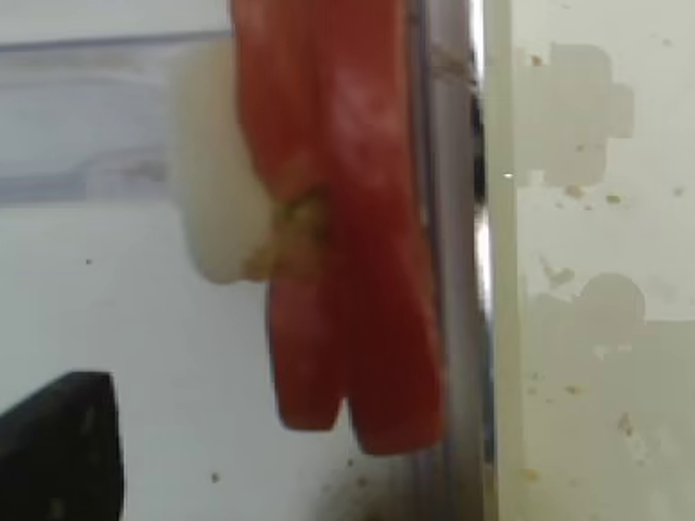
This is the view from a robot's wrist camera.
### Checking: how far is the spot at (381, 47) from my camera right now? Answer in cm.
About 12.4 cm.

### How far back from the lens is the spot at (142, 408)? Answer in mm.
The depth is 219 mm.

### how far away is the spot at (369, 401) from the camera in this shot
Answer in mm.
The camera is 145 mm from the spot at (369, 401).

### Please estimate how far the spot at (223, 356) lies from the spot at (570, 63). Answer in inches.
Best guess: 4.1 in.

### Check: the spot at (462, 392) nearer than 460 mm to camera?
yes

